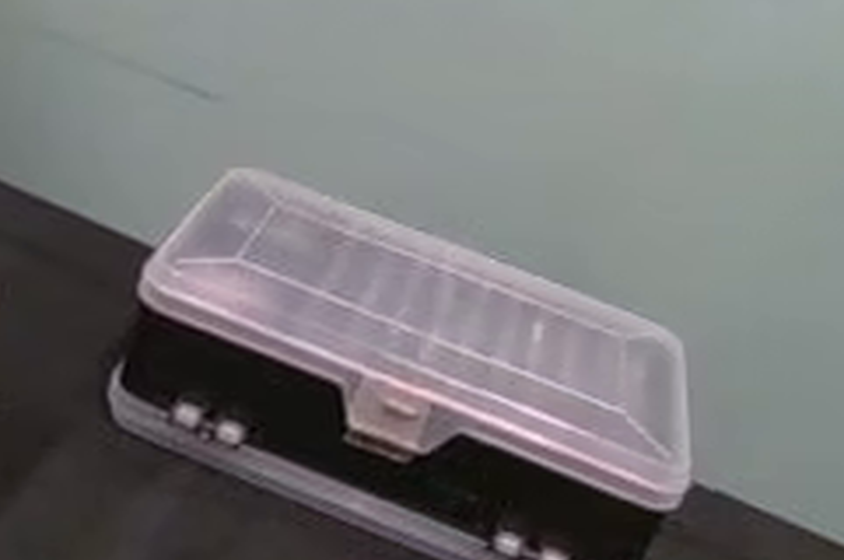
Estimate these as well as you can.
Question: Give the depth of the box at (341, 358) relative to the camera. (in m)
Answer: 0.364 m from the camera.

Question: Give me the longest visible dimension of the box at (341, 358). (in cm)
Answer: It comes to about 15.2 cm.

